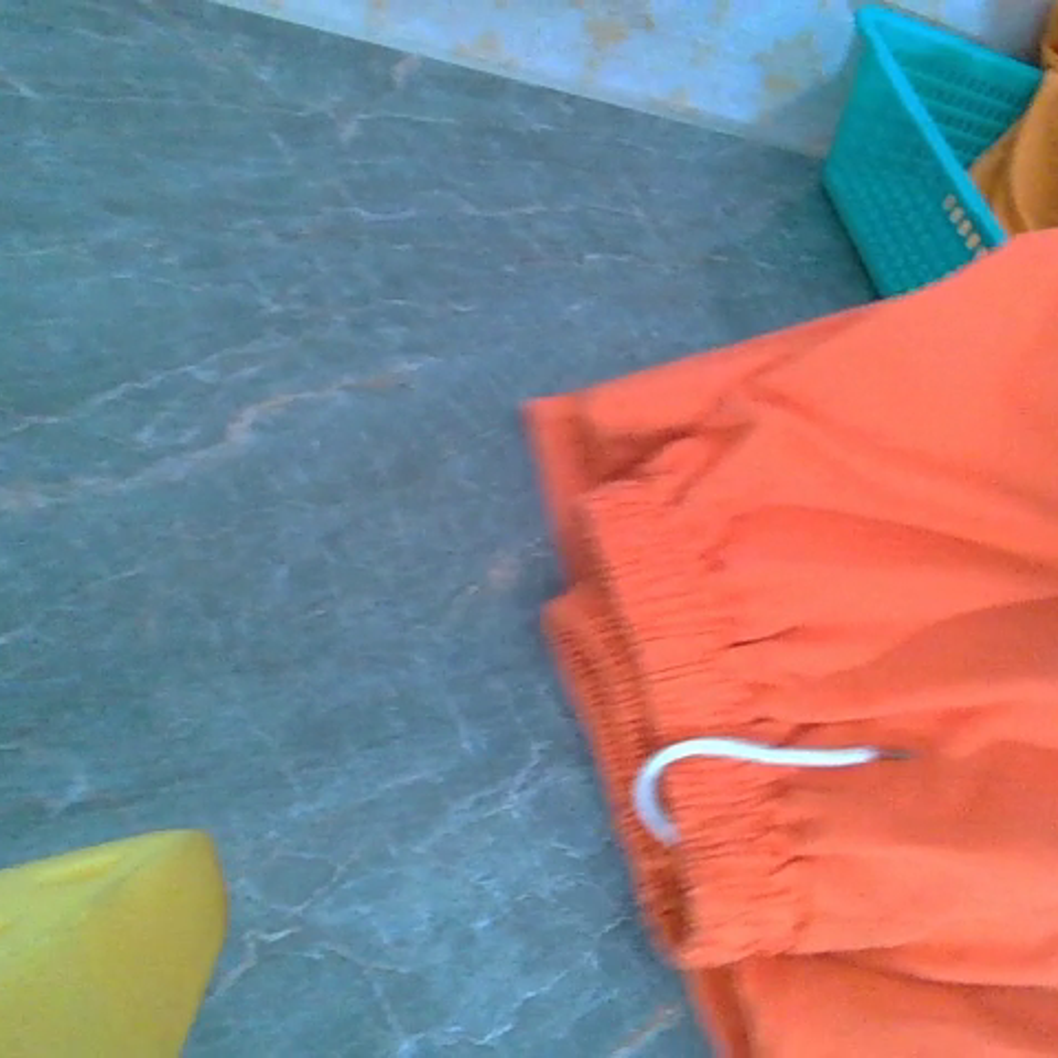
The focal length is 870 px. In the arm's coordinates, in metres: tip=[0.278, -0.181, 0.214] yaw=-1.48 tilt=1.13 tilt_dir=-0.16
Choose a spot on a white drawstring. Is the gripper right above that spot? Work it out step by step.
White drawstring: at (697, 748)
Spot straight below the gripper: (325, 1032)
Offset right in the image ~ 0.097 m
Offset up in the image ~ 0.085 m
Image right, in the arm's axes = (cos(yaw), sin(yaw)) = (cos(-1.48), sin(-1.48)) = (0.091, -0.996)
Image up, in the arm's axes = (-sin(yaw), cos(yaw)) = (0.996, 0.091)
Move = offset right * image right + offset up * image up = 0.097 * (0.091, -0.996) + 0.085 * (0.996, 0.091) = (0.093, -0.089) m
Goal = tip + move = (0.278, -0.181) + (0.093, -0.089) = (0.371, -0.270) m
Length of the move = sqrt(0.093**2 + (-0.089)**2) = 0.129 m
Lined up (within 0.02 m)? 0.129 >= 0.02, so no
